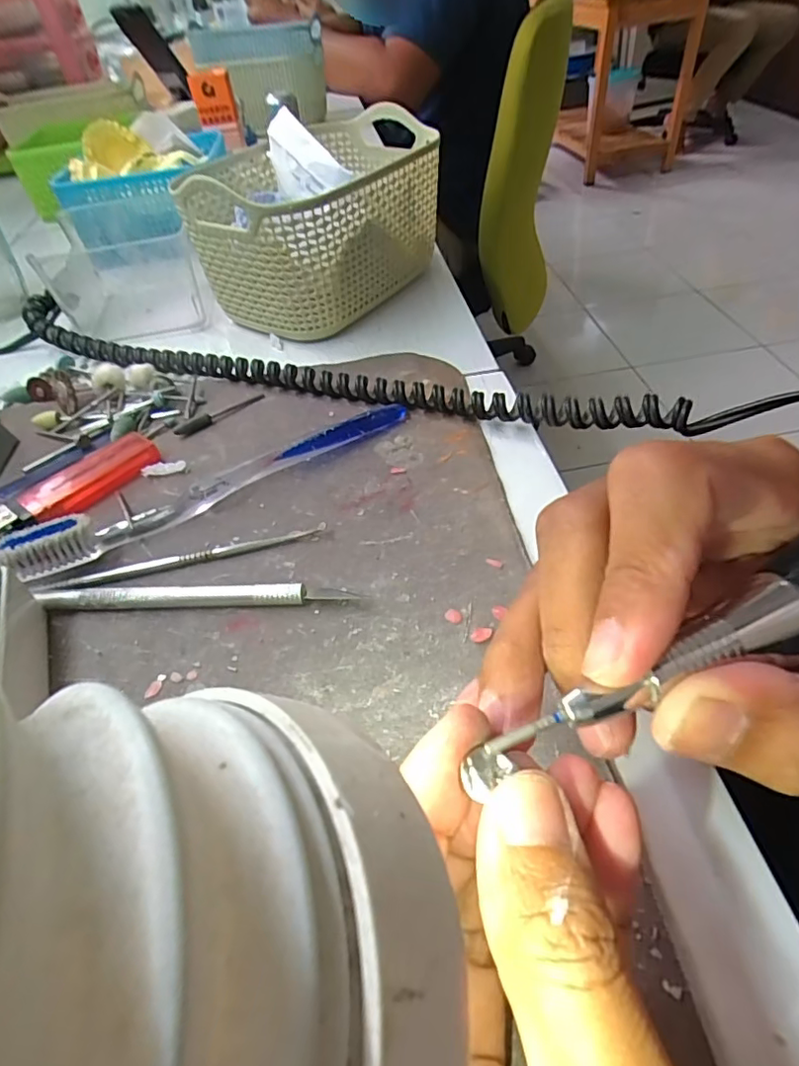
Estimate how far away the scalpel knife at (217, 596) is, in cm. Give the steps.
Edge pixels: (37, 601), (356, 594)
True size across the line of sight ≈ 12.2 cm
Size in the image = √((356 - 37)² + (601 - 594)²) = 319 px
Focal length ≈ 570 px
Depth = focal length × true size / size in the image = 570 × 12.2 / 319 = 21.8 cm
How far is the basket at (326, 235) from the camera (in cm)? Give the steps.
Edge pixels: (183, 226), (439, 138)
True size across the line of sight ≈ 18.4 cm
Size in the image = √((439 - 183)² + (226 - 138)²) = 271 px
Depth = focal length × true size / size in the image = 570 × 18.4 / 271 = 38.7 cm
